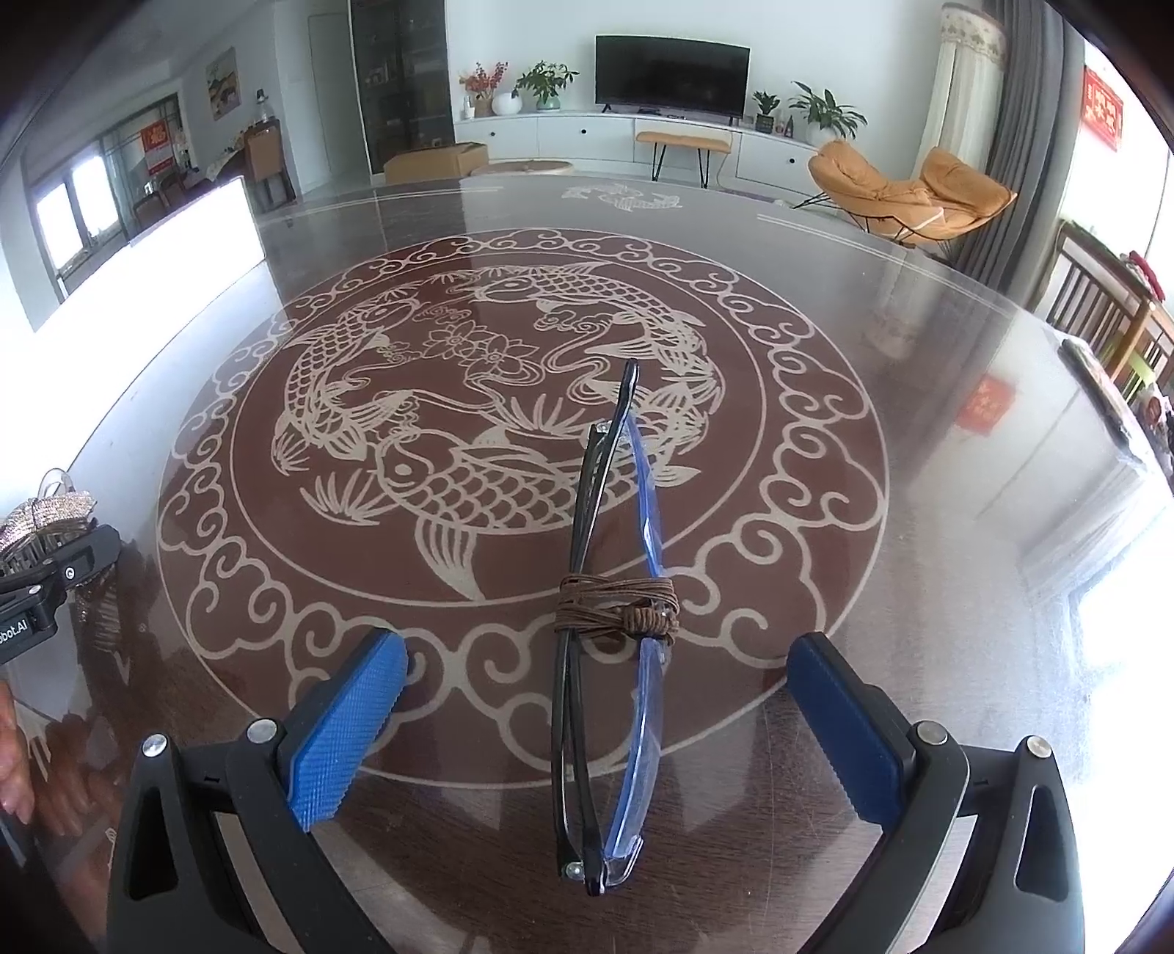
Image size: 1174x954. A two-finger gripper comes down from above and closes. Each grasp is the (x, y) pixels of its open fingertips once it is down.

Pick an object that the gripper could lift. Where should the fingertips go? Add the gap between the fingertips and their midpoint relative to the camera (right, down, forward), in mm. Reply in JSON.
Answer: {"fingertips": [[549, 465], [646, 476]], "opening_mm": 32, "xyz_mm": [1, -11, 149]}

